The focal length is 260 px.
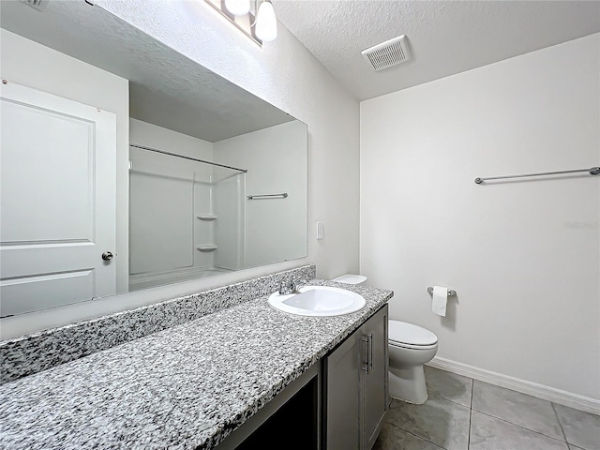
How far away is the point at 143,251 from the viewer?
91cm

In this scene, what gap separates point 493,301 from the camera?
190cm

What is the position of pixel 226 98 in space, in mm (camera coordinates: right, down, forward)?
(-345, -592, 1207)

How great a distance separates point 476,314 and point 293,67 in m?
2.20

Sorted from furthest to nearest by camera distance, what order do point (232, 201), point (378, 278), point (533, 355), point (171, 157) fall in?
point (378, 278), point (533, 355), point (232, 201), point (171, 157)

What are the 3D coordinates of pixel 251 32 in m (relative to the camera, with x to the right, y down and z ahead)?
(-0.24, -0.96, 1.28)

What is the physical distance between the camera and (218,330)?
2.91ft

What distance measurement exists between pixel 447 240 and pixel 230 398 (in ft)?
6.74

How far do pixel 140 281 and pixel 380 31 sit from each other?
1.86 metres

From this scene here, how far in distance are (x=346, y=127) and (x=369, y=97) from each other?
1.45ft

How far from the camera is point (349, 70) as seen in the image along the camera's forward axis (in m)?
1.98

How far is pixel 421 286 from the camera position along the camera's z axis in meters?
2.19

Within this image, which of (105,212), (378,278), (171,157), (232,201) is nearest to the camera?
(105,212)

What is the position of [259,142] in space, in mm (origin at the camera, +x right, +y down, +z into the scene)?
(-221, -444, 1393)

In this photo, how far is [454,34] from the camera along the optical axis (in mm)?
1598

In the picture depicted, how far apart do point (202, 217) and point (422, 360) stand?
156cm

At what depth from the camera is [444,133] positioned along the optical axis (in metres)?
2.08

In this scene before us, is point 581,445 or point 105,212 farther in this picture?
point 581,445

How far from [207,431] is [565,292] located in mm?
2253

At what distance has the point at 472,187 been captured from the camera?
6.48 ft

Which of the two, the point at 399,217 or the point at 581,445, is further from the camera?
the point at 399,217

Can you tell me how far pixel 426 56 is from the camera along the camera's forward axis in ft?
5.93

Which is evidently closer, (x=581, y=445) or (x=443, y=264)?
(x=581, y=445)
